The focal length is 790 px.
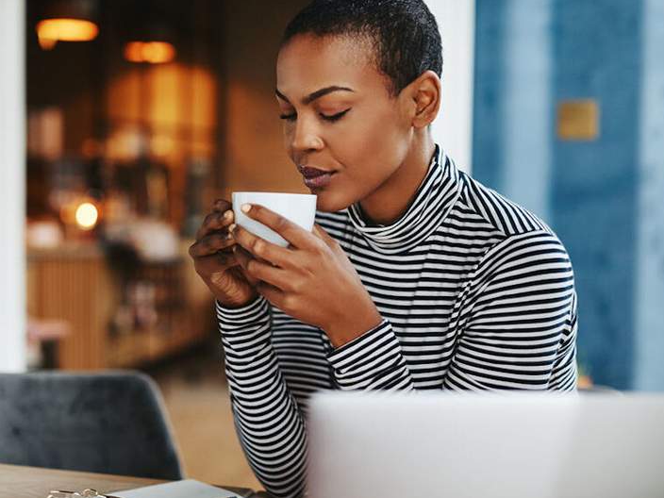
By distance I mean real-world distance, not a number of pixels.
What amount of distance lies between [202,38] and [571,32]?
563cm

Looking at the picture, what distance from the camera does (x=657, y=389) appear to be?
7.90ft

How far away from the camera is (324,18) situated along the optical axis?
106 cm

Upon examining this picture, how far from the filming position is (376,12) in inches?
42.0

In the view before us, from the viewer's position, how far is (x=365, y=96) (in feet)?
3.43

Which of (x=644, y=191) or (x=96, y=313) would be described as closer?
(x=644, y=191)

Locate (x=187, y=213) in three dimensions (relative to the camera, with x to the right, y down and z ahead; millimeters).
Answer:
(-1363, -333, 7419)

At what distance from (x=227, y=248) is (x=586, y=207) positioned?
165 cm

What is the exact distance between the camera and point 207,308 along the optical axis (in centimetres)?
654

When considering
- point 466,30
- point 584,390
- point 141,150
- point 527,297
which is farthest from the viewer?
point 141,150

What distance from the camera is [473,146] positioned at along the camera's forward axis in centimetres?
223

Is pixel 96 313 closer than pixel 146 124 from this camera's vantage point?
Yes

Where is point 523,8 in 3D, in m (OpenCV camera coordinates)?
(0.56, -0.70, 2.31)

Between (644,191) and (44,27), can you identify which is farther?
(44,27)

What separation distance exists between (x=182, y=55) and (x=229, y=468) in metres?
4.85

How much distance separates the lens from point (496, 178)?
2.31 metres

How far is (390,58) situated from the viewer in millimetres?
1067

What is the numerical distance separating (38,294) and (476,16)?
3.14 metres

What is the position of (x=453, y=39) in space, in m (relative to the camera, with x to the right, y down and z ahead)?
(0.26, -0.44, 1.68)

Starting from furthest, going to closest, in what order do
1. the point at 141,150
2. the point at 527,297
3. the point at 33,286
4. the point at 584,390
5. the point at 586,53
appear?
the point at 141,150 → the point at 33,286 → the point at 586,53 → the point at 584,390 → the point at 527,297

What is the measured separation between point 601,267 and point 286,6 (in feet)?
3.95

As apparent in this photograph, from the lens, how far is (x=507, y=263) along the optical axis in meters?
1.08

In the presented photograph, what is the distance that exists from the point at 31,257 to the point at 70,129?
8.68 feet
